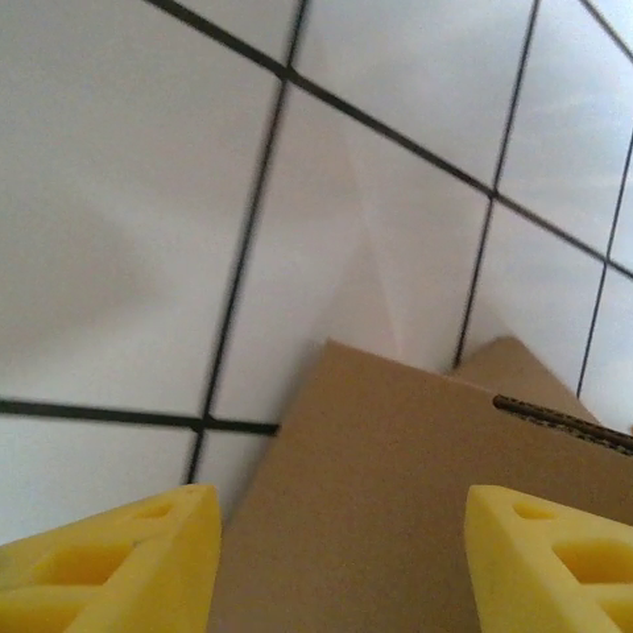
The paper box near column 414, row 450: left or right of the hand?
right
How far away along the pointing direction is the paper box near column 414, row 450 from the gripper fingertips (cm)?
3.7 cm
